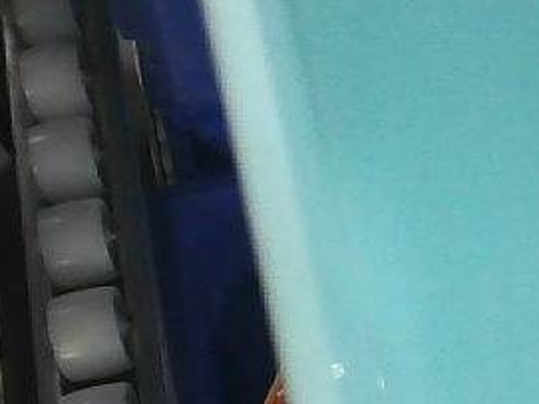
> Which way must the rollers move to be centred horizontally in the photo, right or left?
right
> If the gripper fingers can only open to 0.01 metres, is the rollers too wide to fit between them?
Yes.
